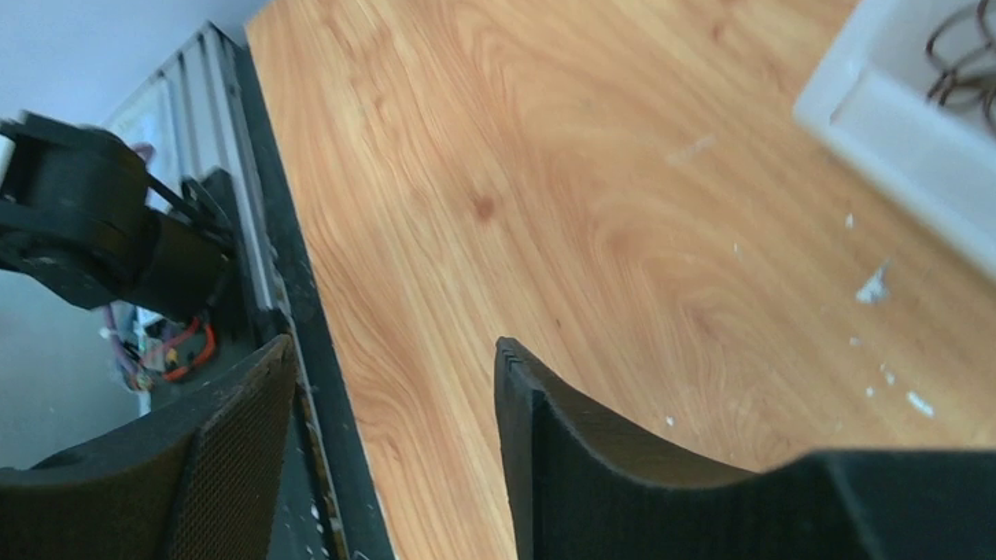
Q1. Does the end effector have to travel left to line up with the white plastic bin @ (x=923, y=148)?
A1. no

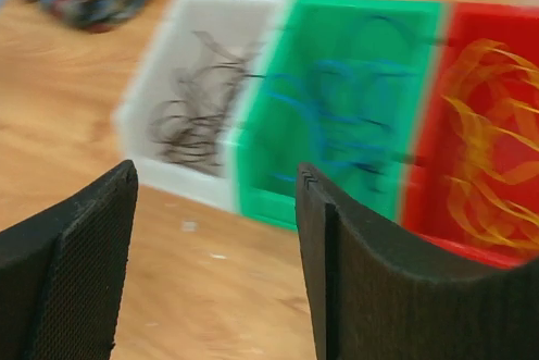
Q2. Does the end effector have to travel left to line up with the green plastic bin @ (x=325, y=21)?
A2. no

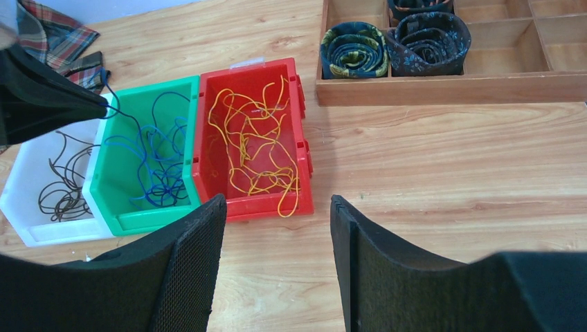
Q3. Does the end effector have to travel left to line up with the white plastic bin @ (x=41, y=232)?
A3. yes

